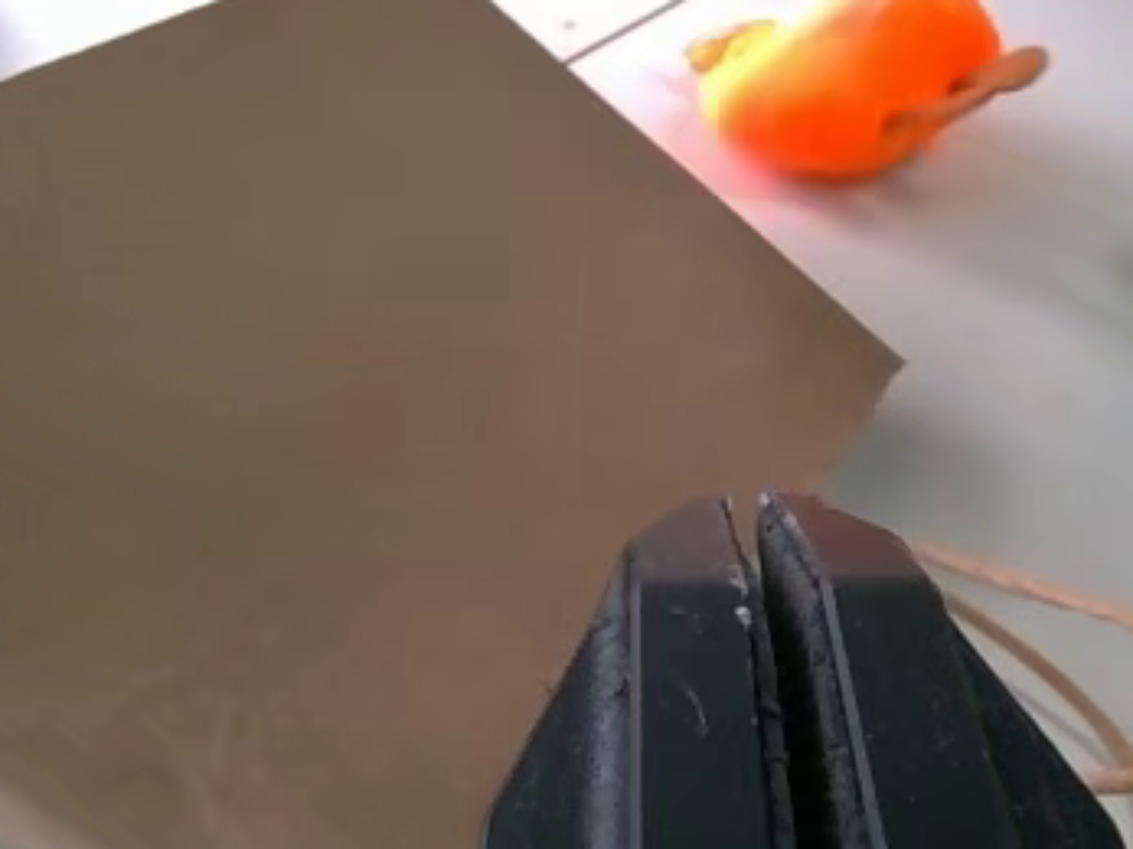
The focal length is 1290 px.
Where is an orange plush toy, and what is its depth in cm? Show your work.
Pixel: (844, 89)
Opposite edges: (723, 133), (994, 26)
Size in the image = √((994 − 723)² + (133 − 26)²) = 291 px
Real size ≈ 8.8 cm
Distance from the camera = focal length × real size / size in the image = 1290 × 8.8 / 291 = 39.0 cm
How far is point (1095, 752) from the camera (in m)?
0.233
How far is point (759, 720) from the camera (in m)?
0.068
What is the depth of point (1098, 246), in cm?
37.3
